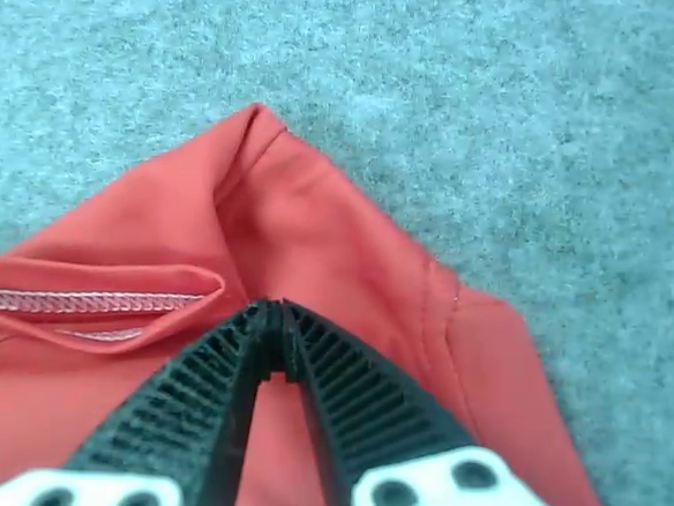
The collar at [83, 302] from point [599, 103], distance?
15.0 centimeters
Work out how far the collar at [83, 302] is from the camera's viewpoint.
13.8 centimeters
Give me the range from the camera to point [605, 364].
13.8 centimeters
